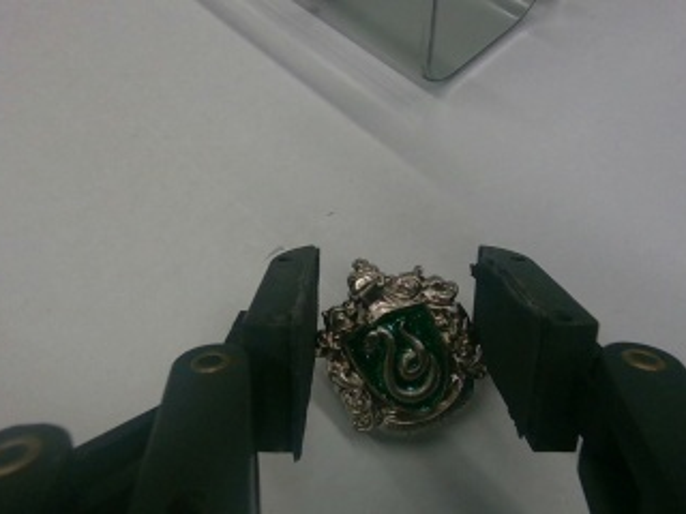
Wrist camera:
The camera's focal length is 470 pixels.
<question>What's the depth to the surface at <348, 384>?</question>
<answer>The camera sees the surface at <348, 384> at a depth of 9.1cm.</answer>
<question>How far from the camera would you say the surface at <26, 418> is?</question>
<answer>Seen from the camera, the surface at <26, 418> lies at a depth of 11.8cm.</answer>
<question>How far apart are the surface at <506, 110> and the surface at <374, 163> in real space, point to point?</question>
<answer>distance from the surface at <506, 110> to the surface at <374, 163> is roughly 4.6cm</answer>
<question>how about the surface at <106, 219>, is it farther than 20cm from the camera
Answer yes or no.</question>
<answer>No</answer>
